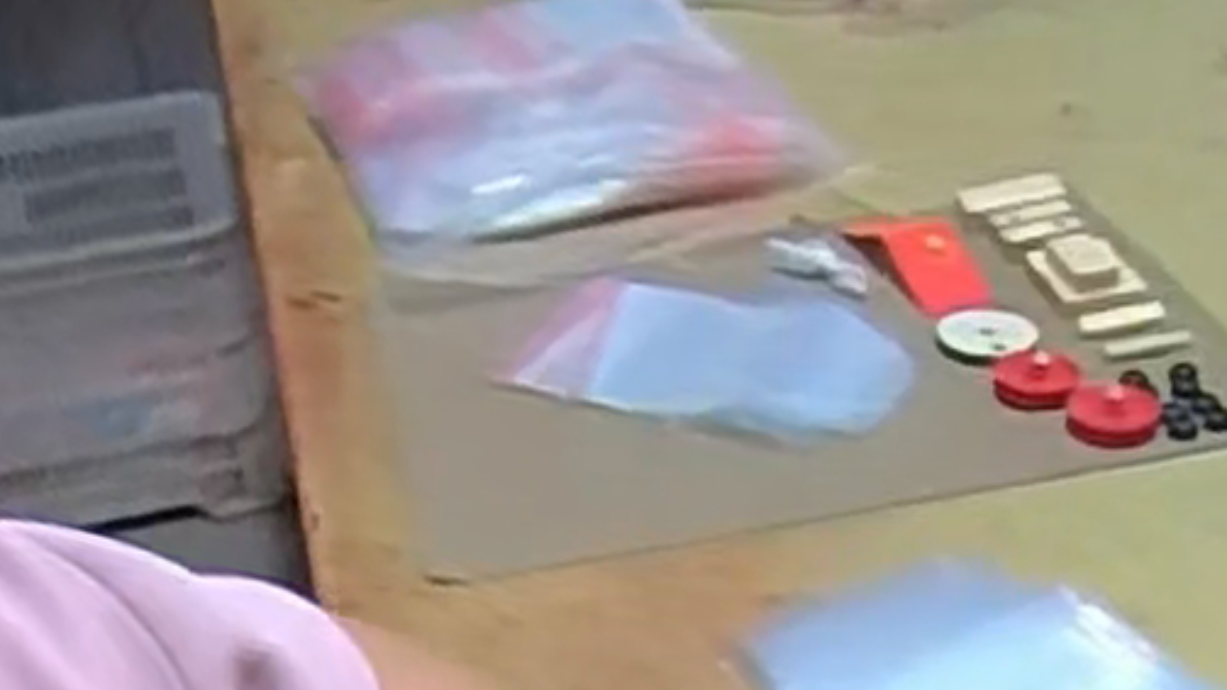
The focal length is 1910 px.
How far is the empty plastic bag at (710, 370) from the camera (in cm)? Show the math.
Edge pixels: (524, 349), (914, 378)
Real size ≈ 13.5 cm
Apparent size = √((914 - 524)² + (378 - 349)²) = 391 px
Distance = focal length × real size / apparent size = 1910 × 13.5 / 391 = 65.9 cm
